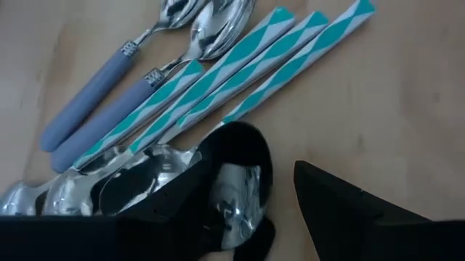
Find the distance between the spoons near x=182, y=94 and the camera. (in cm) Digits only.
13.4
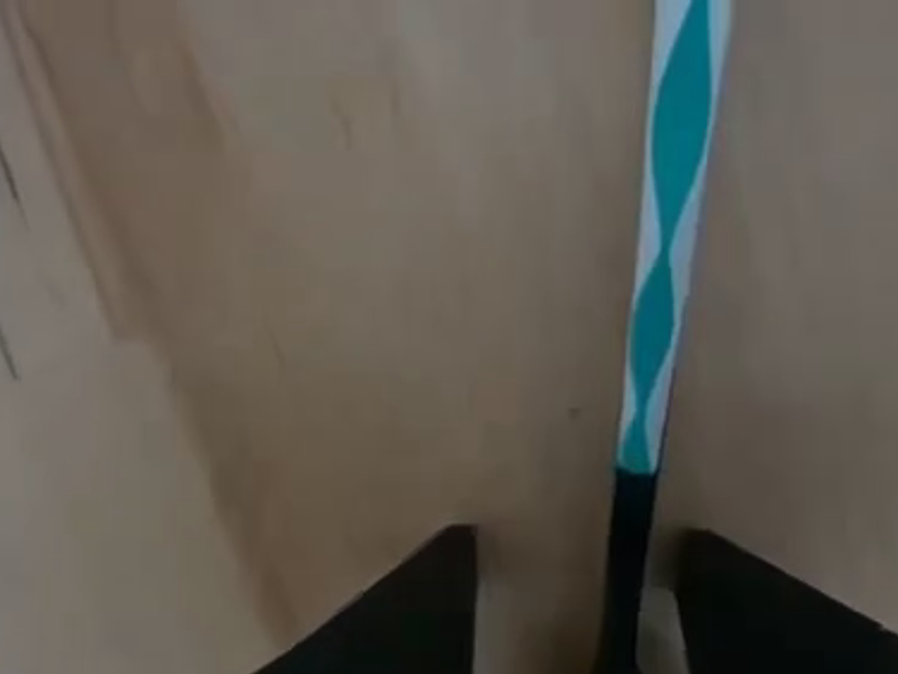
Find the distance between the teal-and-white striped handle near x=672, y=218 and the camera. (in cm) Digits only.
9.2
